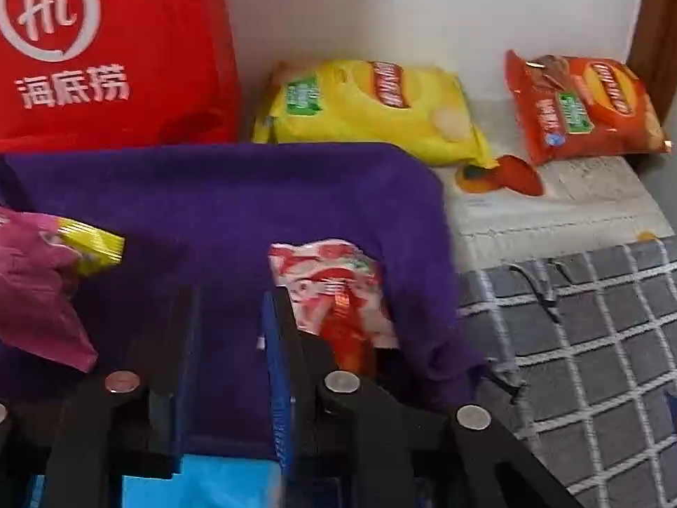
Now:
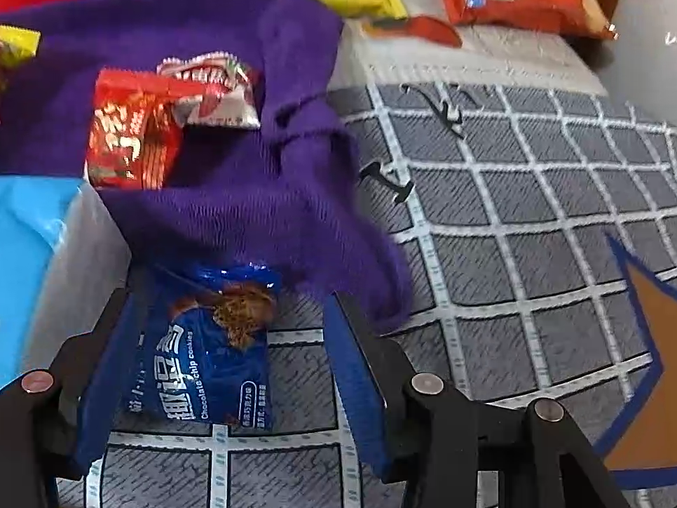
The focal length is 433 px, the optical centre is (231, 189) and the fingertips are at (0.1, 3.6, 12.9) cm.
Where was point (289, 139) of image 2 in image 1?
[437, 379]
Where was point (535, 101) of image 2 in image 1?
[614, 262]
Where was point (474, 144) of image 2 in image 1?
[567, 326]
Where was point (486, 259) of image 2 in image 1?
[575, 443]
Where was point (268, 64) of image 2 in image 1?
[389, 260]
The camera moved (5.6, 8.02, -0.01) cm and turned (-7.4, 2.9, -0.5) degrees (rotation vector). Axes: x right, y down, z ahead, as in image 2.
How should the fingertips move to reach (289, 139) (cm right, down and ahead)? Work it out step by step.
Same point in image 1: (437, 379)
Lens distortion: too large to triangulate
Depth ≈ 16.9 cm
Right of the camera = (x − centre x) × depth / focal length = (289 − 231) × 16.9 / 433 = 2.3 cm
Down from the camera = (y − centre y) × depth / focal length = (139 − 189) × 16.9 / 433 = -2.0 cm
Offset = (right, down, depth) − fingertips = (2.3, -2.0, 16.9) − (0.1, 3.6, 12.9) = (2.2, -5.6, 4.0) cm
Between the fingers? no
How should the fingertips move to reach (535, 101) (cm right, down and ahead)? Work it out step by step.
Same point in image 1: (614, 262)
Lens distortion: too large to triangulate
Depth ≈ 22.0 cm
Right of the camera ≈ 19.2 cm
Down from the camera ≈ -5.5 cm
Offset = (right, down, depth) − fingertips = (19.2, -5.5, 22.0) − (0.1, 3.6, 12.9) = (19.1, -9.1, 9.1) cm
Between the fingers? no
